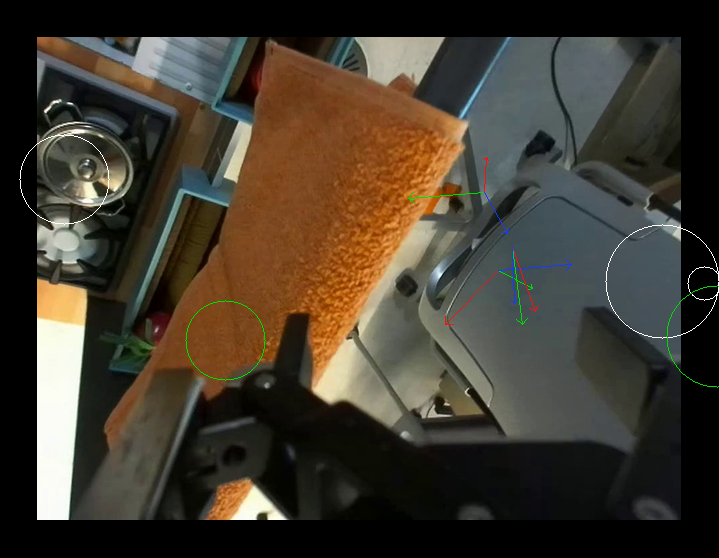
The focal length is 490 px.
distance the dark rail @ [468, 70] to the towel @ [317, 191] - 7.6cm
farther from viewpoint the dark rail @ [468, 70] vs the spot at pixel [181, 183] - The spot at pixel [181, 183]
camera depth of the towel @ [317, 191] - 20.8cm
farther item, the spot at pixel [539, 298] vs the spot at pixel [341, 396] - The spot at pixel [341, 396]
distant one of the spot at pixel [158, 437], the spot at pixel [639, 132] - The spot at pixel [639, 132]
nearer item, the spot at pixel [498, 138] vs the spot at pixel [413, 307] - The spot at pixel [498, 138]
